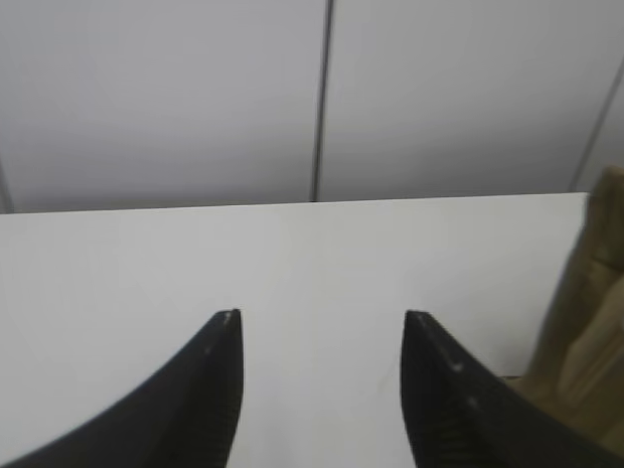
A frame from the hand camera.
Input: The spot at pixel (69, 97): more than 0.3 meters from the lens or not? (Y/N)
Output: Y.
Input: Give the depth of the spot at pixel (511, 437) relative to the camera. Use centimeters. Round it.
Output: 7 centimeters.
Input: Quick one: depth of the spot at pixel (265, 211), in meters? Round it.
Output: 0.51 meters.
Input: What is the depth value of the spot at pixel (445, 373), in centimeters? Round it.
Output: 9 centimeters.
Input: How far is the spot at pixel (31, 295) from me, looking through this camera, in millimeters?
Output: 401 millimeters.
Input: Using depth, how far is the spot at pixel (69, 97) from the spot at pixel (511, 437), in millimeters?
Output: 533 millimeters.
